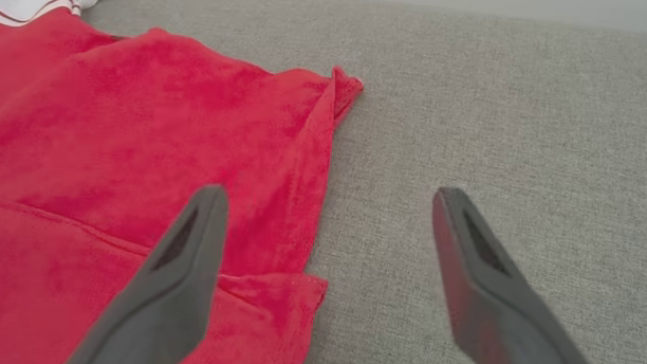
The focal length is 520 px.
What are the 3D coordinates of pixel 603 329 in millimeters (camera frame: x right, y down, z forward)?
(121, 63, 238)

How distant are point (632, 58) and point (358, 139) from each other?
0.201 m

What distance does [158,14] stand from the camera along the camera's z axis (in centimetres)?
40.8

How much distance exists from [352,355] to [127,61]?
0.751ft

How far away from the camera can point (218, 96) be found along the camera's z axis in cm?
32.3

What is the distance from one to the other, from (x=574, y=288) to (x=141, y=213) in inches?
8.44

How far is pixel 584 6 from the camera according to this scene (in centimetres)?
53.9

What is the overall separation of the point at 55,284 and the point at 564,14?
540mm

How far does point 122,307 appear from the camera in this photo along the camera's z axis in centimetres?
8.0

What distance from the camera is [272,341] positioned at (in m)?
0.233

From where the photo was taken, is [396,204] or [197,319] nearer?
[197,319]

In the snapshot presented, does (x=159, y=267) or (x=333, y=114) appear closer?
(x=159, y=267)

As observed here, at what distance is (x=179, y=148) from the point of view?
303 millimetres

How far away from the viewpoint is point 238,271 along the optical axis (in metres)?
0.255

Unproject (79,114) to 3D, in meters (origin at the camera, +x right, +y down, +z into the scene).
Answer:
(-0.153, -0.042, 0.328)

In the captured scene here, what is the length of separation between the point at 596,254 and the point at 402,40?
0.625ft

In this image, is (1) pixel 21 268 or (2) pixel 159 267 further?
(1) pixel 21 268

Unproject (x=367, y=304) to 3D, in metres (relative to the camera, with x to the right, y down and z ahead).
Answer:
(0.020, 0.054, 0.249)

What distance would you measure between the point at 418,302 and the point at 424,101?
0.420 feet

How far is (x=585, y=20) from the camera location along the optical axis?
549mm

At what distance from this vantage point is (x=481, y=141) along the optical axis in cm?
29.8
